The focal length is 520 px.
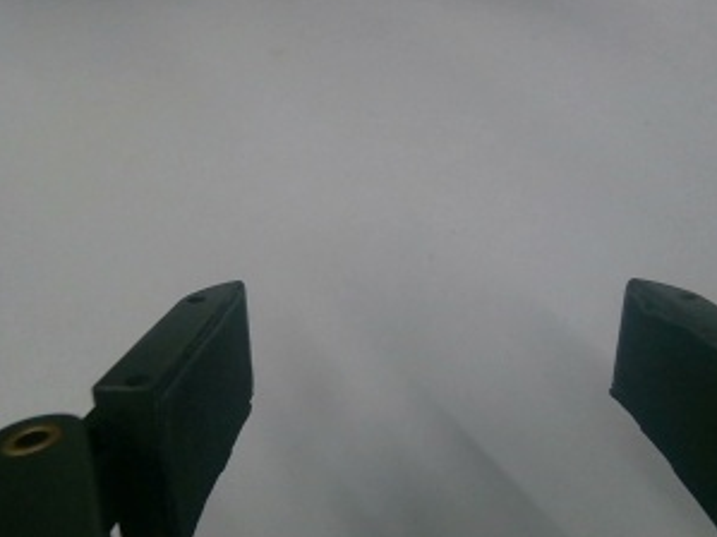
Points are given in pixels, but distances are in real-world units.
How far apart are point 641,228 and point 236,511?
152mm

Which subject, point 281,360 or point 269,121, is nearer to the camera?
point 281,360

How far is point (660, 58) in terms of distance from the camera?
23.2 centimetres

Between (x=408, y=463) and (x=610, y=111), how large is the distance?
0.17m

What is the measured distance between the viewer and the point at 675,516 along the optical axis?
11.8 centimetres

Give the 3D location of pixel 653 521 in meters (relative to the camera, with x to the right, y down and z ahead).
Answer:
(0.070, 0.060, 0.118)

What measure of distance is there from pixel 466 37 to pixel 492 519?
0.21 meters

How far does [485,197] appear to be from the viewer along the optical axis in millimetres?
182

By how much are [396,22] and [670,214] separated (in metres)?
0.15

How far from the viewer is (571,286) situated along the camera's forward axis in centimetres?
15.8

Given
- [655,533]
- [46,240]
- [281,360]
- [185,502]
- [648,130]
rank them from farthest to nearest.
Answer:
[648,130] > [46,240] > [281,360] > [655,533] > [185,502]

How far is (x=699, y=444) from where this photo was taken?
73mm

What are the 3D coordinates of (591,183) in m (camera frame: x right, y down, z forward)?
(0.085, -0.031, 0.185)

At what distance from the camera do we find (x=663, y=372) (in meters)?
0.08

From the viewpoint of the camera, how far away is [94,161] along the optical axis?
7.83 inches

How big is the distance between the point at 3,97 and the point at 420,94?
0.17 meters

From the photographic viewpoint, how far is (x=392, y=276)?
0.16 meters

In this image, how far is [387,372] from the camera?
14.4 cm

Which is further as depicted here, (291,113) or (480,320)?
(291,113)

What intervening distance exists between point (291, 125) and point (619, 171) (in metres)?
0.13

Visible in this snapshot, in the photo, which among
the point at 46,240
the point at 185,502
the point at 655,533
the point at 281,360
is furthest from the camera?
the point at 46,240

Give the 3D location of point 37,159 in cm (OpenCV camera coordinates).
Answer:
(-12.0, -4.1, 20.0)
